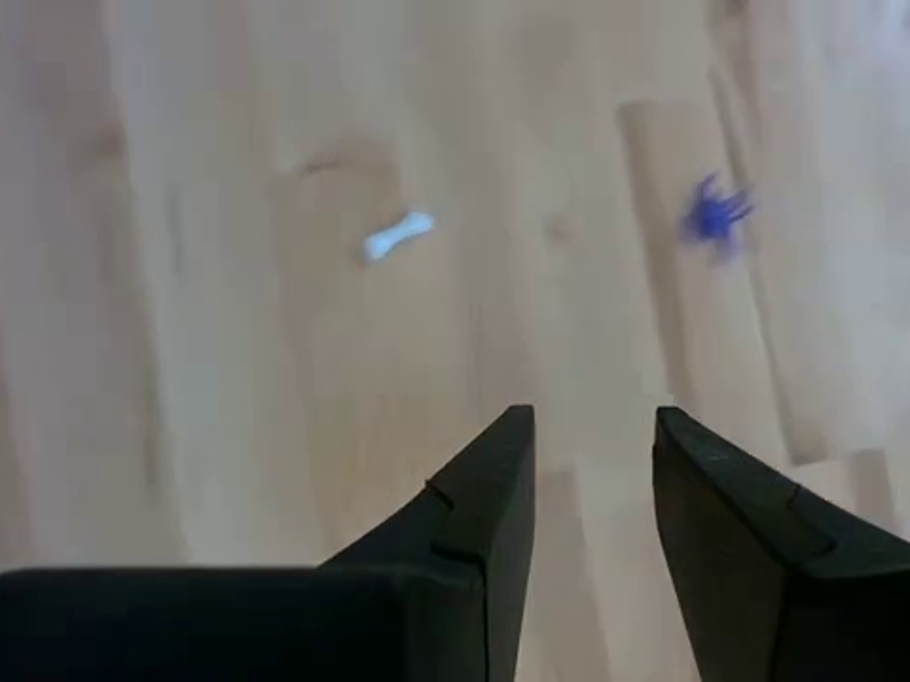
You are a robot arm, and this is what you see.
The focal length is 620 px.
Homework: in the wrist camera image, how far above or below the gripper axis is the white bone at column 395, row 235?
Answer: up by 0.013 m
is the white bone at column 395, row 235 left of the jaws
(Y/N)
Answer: Y
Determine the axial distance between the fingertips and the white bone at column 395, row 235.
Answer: approximately 0.123 m
